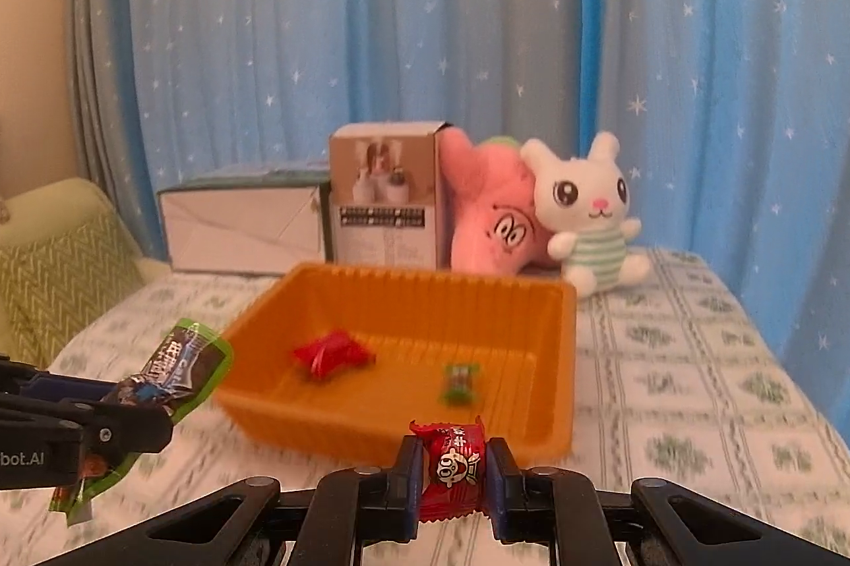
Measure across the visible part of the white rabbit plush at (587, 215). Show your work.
Actual size ~ 15.5 cm
Edge pixels: (572, 159), (607, 288)
Size in the image = sqrt((607 - 572)**2 + (288 - 159)**2) = 134 px
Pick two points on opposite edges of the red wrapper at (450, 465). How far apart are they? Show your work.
Actual size ~ 2.7 cm
Edge pixels: (446, 424), (456, 516)
Size in the image = sqrt((456 - 446)**2 + (516 - 424)**2) = 93 px
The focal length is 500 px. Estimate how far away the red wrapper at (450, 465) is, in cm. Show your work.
Depth = focal length * actual size / size in the image = 500 * 2.7 / 93 = 14.5 cm
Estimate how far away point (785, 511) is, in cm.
27.4
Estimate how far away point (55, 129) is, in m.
1.158
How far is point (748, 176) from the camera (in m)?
0.663
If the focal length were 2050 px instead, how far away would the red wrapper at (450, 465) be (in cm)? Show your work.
Depth = focal length * actual size / size in the image = 2050 * 2.7 / 93 = 59.5 cm
